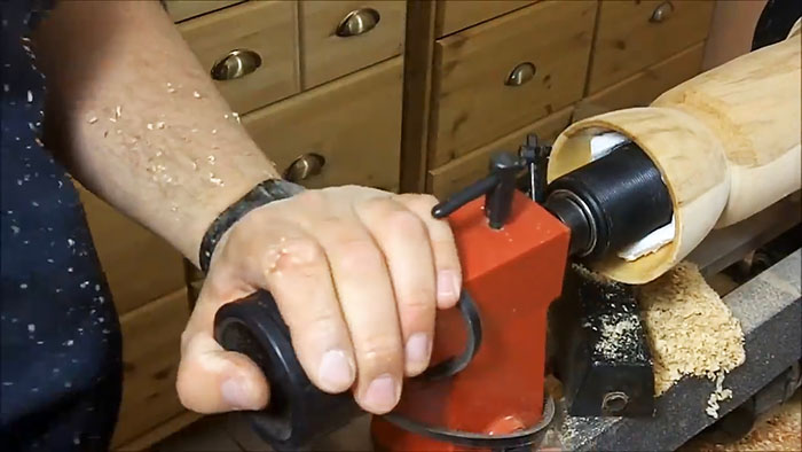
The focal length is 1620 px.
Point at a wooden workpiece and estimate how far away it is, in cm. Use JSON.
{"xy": [708, 148], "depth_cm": 105.6}
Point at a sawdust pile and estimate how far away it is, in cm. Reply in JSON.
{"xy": [689, 328], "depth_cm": 126.9}
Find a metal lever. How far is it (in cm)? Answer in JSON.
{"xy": [490, 192], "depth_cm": 102.7}
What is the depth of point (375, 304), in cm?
98.8
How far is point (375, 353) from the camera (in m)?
0.98
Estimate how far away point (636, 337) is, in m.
1.23
